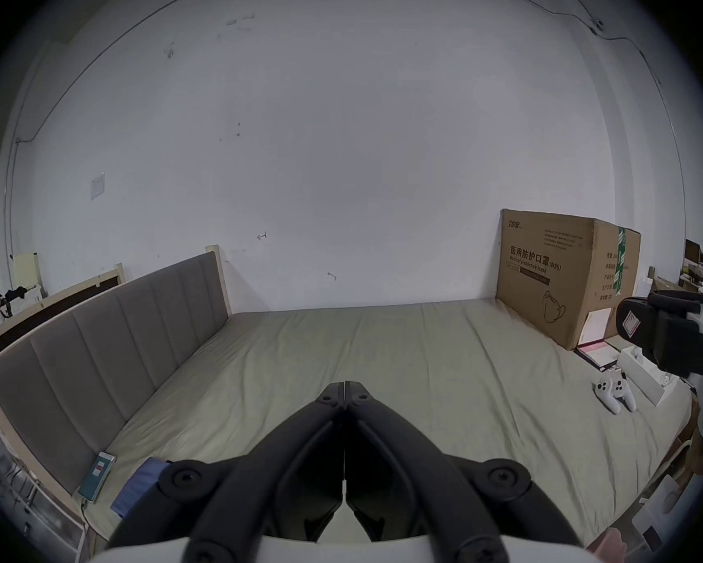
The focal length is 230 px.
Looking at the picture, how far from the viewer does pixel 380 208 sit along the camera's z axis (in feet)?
3.435

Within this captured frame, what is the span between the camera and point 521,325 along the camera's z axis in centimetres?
83.3

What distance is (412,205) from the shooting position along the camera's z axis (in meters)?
1.045

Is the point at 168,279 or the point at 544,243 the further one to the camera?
the point at 544,243

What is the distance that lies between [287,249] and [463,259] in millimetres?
904

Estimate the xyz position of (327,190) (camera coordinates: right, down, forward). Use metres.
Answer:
(-0.110, -0.421, 1.018)

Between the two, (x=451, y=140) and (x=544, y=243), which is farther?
(x=451, y=140)

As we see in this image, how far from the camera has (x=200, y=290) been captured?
873 mm

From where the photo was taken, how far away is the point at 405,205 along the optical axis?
3.425 feet

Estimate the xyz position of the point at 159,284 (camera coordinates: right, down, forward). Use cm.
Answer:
(-66.8, 0.5, 62.3)

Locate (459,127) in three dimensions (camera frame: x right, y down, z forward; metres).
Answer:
(0.549, -0.779, 0.920)

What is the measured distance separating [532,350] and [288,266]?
1127 mm

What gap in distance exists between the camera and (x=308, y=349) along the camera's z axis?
31.04 inches

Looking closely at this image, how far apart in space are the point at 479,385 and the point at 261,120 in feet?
4.554

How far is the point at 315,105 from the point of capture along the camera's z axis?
35.02 inches

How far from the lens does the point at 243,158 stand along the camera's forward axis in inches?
37.53

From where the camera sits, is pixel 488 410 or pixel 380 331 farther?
pixel 380 331

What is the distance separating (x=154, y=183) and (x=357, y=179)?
118.0 cm

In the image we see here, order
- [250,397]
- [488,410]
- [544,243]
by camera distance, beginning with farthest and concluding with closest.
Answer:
[544,243]
[250,397]
[488,410]

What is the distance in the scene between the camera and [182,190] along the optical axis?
973 mm

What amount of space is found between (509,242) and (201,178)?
1643mm

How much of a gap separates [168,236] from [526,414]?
1720 millimetres

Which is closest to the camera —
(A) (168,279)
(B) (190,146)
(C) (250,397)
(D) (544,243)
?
(C) (250,397)
